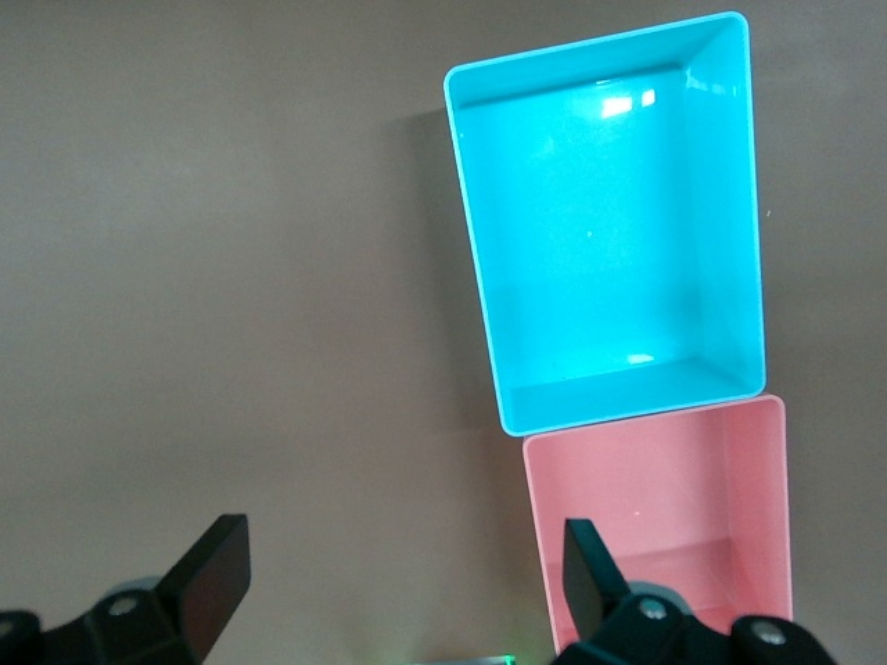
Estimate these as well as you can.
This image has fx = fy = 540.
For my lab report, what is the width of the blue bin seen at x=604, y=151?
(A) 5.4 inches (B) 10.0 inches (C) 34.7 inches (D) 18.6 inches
(B) 10.0 inches
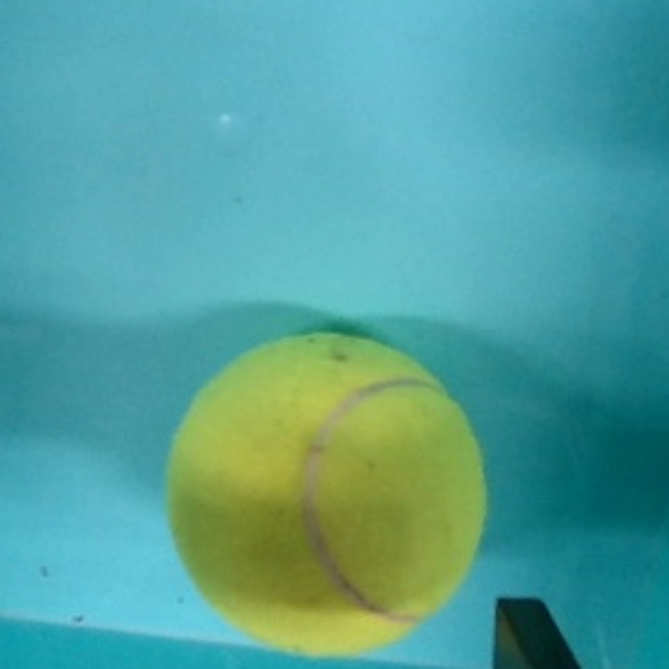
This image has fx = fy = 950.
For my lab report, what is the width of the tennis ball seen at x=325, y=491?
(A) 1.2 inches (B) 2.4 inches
(B) 2.4 inches
